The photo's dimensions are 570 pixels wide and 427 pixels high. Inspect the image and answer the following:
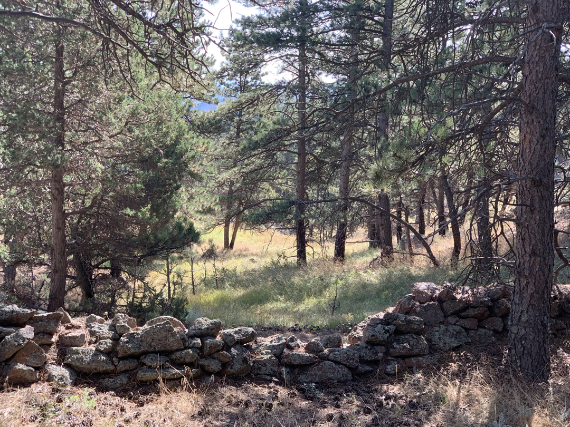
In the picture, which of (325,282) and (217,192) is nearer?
(325,282)

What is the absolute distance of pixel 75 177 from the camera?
7441mm

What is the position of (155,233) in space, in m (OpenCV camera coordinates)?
(-2.67, 0.41, 8.06)

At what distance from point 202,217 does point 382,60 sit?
5903mm

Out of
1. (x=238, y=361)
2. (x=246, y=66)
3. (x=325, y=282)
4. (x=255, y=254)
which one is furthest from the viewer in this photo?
(x=255, y=254)

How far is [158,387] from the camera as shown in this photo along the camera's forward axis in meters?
3.89

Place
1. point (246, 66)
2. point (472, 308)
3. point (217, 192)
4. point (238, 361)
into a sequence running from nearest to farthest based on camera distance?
point (238, 361), point (472, 308), point (246, 66), point (217, 192)

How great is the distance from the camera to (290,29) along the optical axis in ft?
31.9

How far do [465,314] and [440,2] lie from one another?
4149 millimetres

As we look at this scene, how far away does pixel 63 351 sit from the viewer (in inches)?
150

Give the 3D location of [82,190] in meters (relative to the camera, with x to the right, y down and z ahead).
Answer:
(-4.20, -0.48, 8.12)

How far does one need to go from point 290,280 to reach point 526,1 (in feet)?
27.2

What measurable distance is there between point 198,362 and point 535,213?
4.07 meters

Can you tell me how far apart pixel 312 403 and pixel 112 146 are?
18.2 ft

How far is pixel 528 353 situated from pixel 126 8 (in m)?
5.90

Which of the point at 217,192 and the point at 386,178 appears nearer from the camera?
the point at 386,178

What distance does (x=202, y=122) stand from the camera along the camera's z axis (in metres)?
14.4

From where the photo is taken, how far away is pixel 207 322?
14.5ft

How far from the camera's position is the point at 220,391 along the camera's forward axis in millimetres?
4004

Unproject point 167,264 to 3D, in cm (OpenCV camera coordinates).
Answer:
(-269, 117, 897)

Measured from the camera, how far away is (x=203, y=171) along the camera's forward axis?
36.3 ft

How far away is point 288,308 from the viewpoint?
8.66m

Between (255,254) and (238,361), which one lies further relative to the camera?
(255,254)
